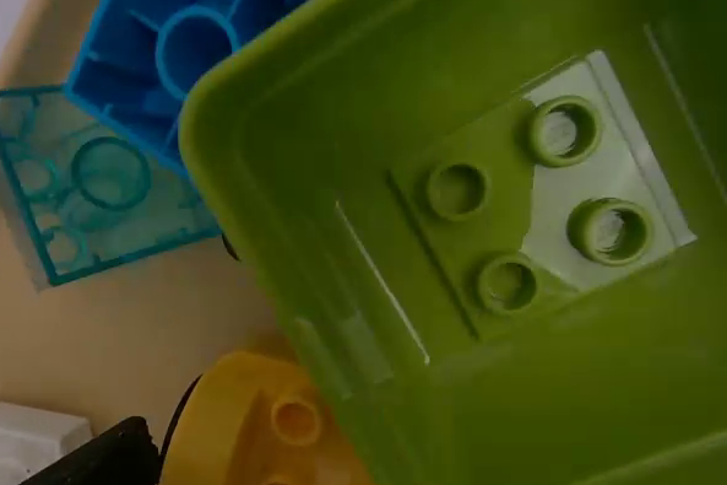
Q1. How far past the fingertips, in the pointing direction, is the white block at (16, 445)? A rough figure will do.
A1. Approximately 1 cm.

